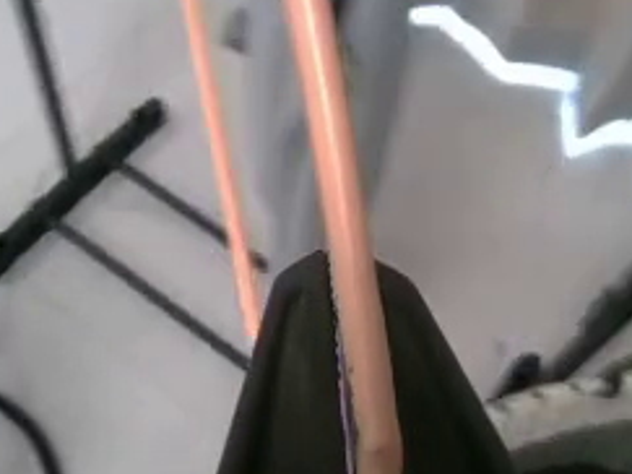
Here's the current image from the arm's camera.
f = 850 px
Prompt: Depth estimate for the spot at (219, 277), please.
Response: 128.5 cm.

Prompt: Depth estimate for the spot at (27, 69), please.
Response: 145.4 cm.

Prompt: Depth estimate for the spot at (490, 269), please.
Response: 136.3 cm.

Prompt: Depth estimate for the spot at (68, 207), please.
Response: 130.9 cm.

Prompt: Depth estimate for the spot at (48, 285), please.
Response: 124.9 cm.

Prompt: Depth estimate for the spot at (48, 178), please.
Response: 135.0 cm.

